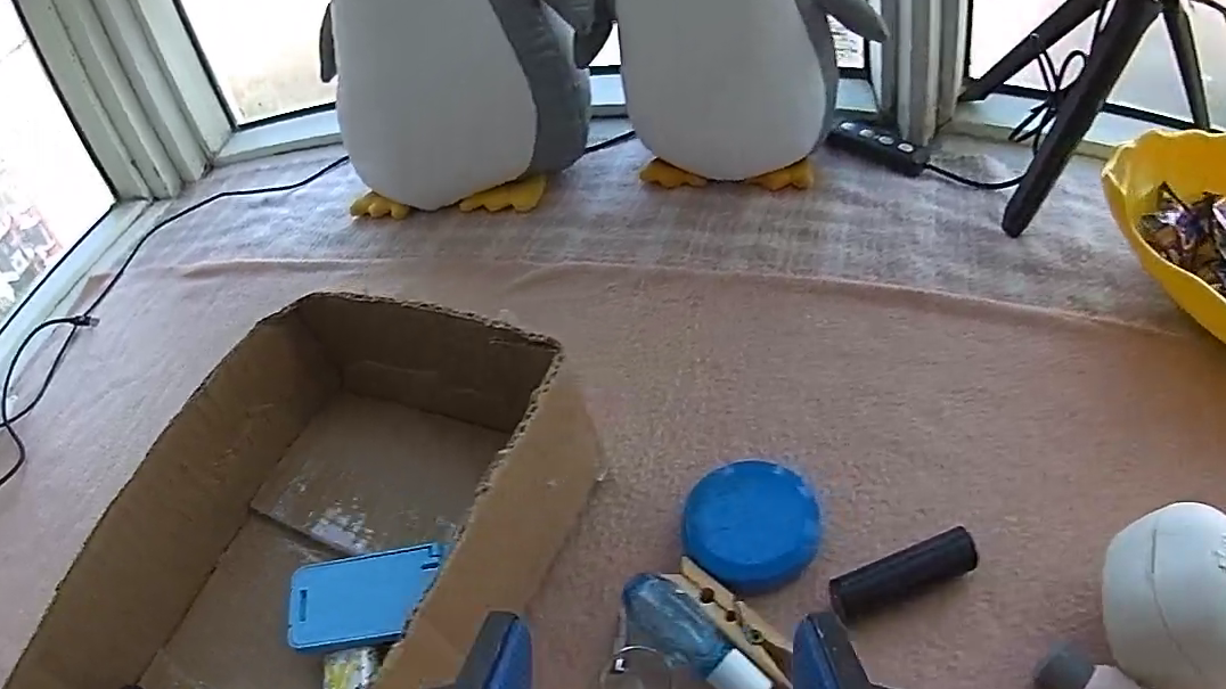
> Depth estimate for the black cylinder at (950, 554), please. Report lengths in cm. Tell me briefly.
22.1 centimetres.
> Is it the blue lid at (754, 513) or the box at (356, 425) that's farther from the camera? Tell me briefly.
The box, I'd say.
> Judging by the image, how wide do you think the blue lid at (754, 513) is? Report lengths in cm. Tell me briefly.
5.0 centimetres or so.
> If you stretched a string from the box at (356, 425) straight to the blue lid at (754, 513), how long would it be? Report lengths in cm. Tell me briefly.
I'd say 19.4 centimetres.
